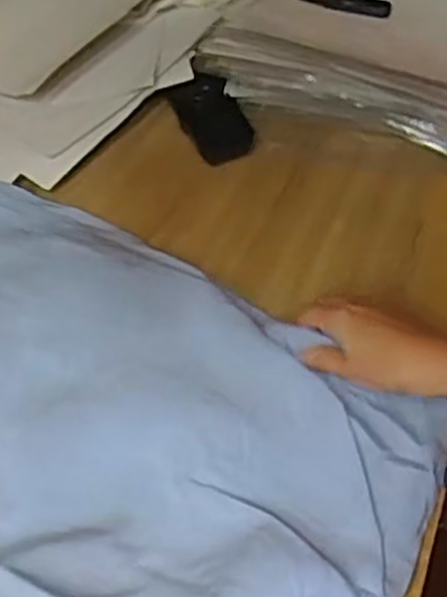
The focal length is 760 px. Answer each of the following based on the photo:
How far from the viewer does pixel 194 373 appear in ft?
1.661

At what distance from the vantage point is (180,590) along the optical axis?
1.400ft

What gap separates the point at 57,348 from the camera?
526 mm

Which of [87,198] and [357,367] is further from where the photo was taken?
[87,198]

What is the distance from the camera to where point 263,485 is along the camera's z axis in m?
0.469

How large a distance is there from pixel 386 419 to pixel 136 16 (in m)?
0.486

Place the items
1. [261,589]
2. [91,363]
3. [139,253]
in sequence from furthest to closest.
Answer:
[139,253] → [91,363] → [261,589]

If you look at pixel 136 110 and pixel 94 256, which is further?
pixel 136 110

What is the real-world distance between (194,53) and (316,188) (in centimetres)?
18.1

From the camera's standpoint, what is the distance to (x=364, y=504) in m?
0.461

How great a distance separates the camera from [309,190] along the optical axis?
654 millimetres

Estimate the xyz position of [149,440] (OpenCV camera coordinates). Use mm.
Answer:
(-47, 90, 486)

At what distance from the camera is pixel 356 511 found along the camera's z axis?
45.9 centimetres

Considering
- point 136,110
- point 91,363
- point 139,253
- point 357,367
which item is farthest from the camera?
point 136,110

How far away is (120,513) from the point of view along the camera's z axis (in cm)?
46.5

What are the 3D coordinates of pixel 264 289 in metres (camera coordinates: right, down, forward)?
(0.033, -0.007, 0.590)

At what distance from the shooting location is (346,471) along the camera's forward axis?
0.471 m

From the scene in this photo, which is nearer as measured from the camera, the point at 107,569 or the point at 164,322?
the point at 107,569

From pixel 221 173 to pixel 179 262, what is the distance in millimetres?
128

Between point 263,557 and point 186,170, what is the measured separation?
35.6 centimetres

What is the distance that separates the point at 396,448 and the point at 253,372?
104 mm

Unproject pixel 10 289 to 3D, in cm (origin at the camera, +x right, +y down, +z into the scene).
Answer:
(-15.1, -0.6, 54.8)

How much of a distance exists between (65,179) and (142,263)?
0.414 ft
